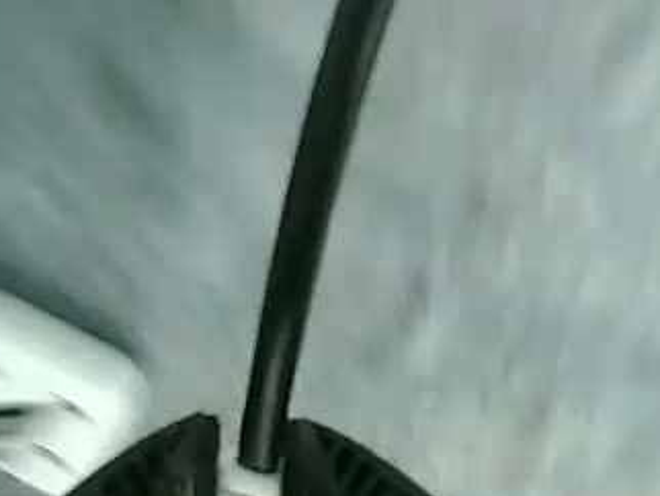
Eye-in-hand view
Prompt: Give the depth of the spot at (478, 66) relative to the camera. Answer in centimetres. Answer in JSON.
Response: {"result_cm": 20.8}

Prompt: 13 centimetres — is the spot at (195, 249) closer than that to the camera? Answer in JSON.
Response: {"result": false}

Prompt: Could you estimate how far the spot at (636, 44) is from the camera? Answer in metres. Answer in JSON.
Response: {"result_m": 0.208}

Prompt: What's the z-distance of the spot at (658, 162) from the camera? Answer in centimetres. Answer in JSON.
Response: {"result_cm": 21.4}

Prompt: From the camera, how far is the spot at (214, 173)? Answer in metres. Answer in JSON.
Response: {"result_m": 0.211}

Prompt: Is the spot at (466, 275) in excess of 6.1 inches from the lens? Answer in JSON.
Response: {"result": true}

